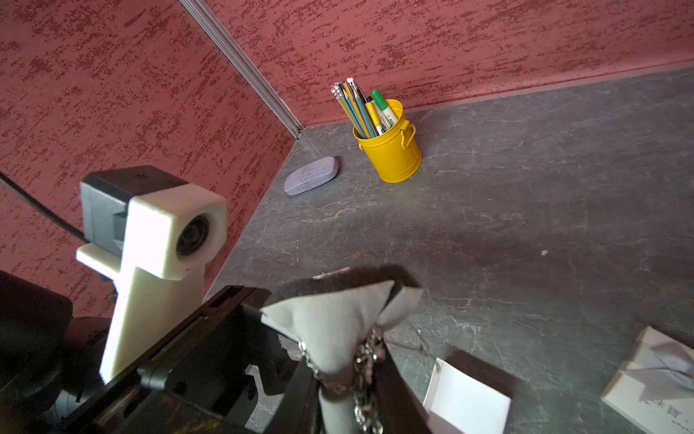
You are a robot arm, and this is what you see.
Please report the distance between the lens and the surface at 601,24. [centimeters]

34.2 cm.

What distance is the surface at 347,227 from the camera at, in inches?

19.5 in.

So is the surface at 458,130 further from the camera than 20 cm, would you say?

Yes.

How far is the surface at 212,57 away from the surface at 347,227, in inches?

22.8 in.

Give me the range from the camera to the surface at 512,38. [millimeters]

399 mm.

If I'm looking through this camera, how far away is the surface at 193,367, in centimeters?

11.6 cm.

